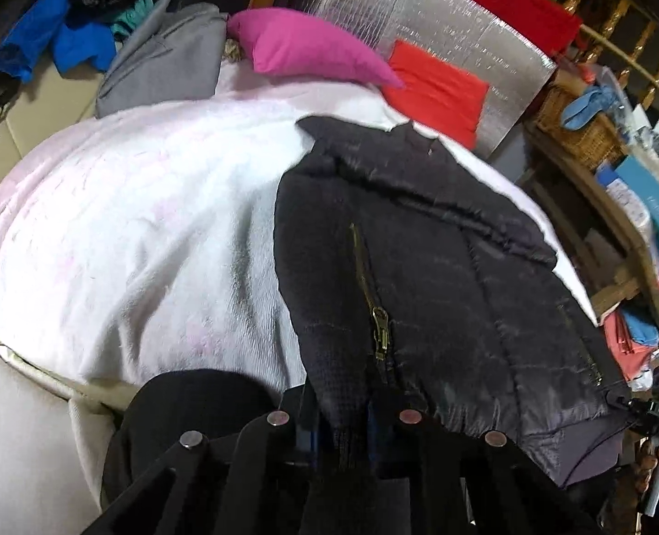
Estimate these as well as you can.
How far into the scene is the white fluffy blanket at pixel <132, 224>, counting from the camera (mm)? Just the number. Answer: 221
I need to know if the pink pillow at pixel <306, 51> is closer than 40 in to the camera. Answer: Yes
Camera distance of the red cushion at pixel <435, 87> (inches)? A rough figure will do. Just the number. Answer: 32
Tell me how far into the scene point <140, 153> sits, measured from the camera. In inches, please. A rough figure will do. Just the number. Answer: 11
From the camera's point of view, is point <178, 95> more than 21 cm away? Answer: Yes
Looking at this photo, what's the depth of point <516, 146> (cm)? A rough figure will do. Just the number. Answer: 103
